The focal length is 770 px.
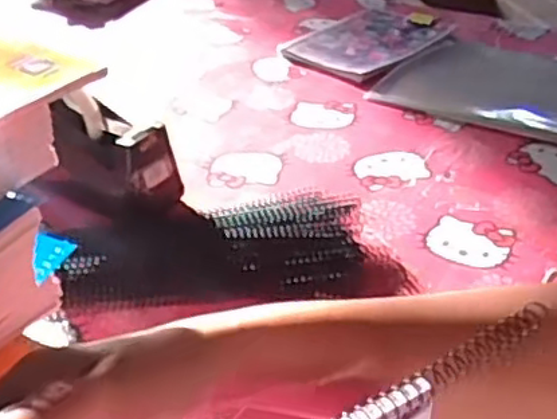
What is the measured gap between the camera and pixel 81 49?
1.149m

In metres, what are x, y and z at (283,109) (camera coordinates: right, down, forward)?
(0.007, -0.127, 0.975)

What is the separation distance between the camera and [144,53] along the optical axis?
3.672 ft

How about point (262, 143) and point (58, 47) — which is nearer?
point (262, 143)

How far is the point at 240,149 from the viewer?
2.977 ft

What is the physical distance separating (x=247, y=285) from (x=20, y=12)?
837 millimetres

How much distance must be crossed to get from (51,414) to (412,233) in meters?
0.533

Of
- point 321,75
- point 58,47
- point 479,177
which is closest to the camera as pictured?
point 479,177

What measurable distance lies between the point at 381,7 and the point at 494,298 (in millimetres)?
938

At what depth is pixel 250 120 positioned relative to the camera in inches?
37.58

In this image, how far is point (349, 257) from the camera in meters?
0.702

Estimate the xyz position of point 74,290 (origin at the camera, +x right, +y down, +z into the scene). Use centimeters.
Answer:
(-17.3, 6.9, 65.5)

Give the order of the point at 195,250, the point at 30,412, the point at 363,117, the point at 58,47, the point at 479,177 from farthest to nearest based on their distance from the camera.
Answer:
the point at 58,47
the point at 363,117
the point at 479,177
the point at 195,250
the point at 30,412

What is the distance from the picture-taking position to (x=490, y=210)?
2.562ft

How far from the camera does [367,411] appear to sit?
31.2cm

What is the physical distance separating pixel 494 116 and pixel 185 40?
0.492 meters

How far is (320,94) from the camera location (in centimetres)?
99.6

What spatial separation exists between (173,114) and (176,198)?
192 mm

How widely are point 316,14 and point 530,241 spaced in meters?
0.648

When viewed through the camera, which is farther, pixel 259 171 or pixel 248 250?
pixel 259 171

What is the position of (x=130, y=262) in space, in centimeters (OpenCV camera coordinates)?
(-12.9, 4.6, 67.1)

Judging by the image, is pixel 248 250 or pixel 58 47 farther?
pixel 58 47

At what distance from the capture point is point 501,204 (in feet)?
2.579
